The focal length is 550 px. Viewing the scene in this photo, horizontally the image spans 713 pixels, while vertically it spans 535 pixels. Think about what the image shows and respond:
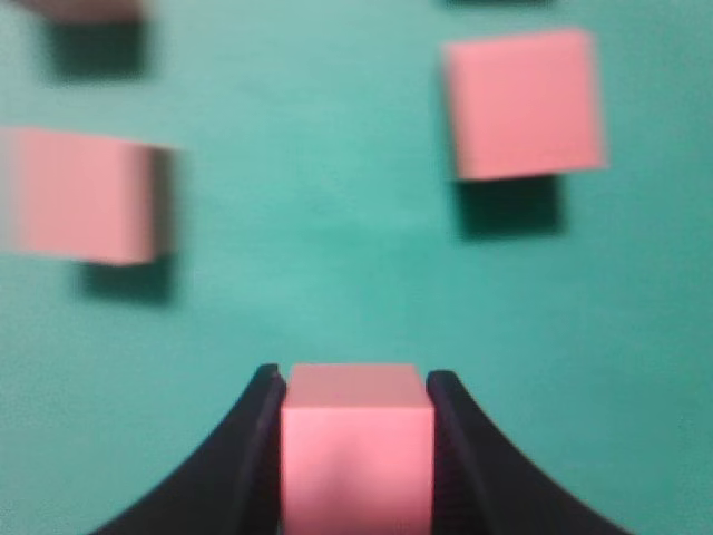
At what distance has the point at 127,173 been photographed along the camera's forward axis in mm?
133

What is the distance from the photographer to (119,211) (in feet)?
0.44

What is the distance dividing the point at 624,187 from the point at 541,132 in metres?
0.04

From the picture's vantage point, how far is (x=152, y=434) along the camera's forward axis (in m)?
0.17

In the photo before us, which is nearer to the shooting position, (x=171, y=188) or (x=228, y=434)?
(x=228, y=434)

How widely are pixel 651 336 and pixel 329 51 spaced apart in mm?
126

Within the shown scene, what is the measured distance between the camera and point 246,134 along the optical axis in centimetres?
16.0

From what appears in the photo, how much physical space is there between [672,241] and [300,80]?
0.382 feet

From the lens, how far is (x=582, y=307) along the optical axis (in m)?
0.16

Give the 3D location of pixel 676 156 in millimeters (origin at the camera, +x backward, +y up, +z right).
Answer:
(-156, 26, 90)

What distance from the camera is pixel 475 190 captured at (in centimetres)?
15.9

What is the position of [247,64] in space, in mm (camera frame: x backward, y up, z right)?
(-158, 53, -32)

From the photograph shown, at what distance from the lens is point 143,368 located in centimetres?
17.2

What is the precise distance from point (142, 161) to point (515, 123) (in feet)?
0.30

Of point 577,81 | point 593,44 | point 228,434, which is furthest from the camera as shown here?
point 593,44

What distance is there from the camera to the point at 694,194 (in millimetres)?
156

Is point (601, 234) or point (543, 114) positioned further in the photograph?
point (601, 234)

